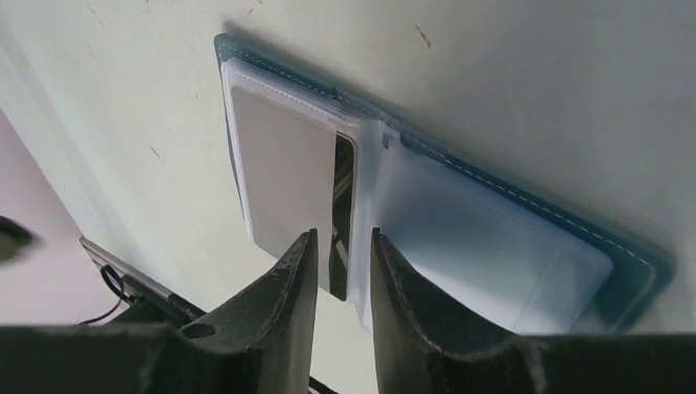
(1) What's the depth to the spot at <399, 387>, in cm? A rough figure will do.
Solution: Its depth is about 7 cm.
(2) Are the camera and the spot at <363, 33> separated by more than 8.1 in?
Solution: No
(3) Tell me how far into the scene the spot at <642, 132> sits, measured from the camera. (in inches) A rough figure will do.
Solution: 4 in, roughly.
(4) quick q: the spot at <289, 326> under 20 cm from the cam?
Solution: Yes
